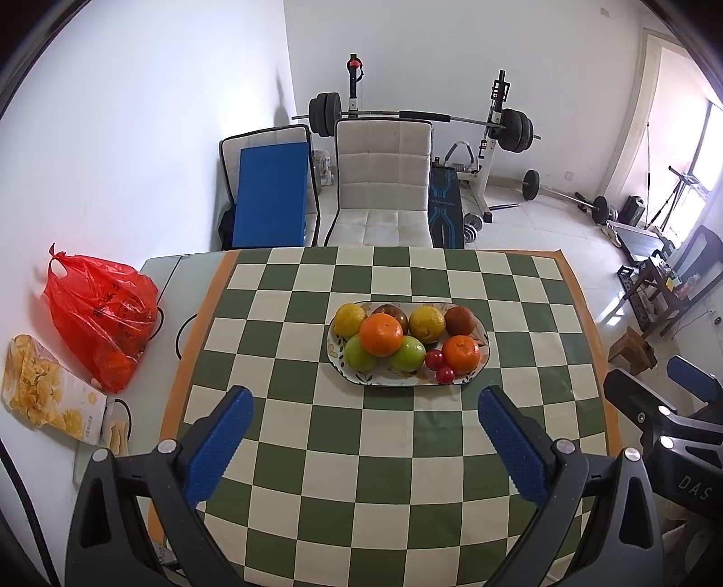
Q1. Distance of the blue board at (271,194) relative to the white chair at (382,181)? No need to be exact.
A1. Measured point to point, the white chair at (382,181) and the blue board at (271,194) are 45 centimetres apart.

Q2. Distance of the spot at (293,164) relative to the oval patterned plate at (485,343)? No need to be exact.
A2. Measured point to point, the oval patterned plate at (485,343) and the spot at (293,164) are 90 centimetres apart.

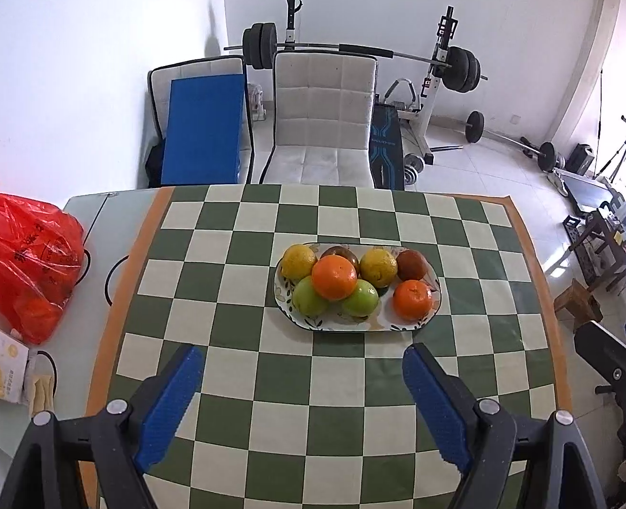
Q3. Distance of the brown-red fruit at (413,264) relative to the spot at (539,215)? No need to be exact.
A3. Measured point to point, the spot at (539,215) and the brown-red fruit at (413,264) are 193 centimetres apart.

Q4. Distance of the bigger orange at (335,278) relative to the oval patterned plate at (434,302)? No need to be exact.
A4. Measured point to point, the oval patterned plate at (434,302) and the bigger orange at (335,278) are 18 centimetres apart.

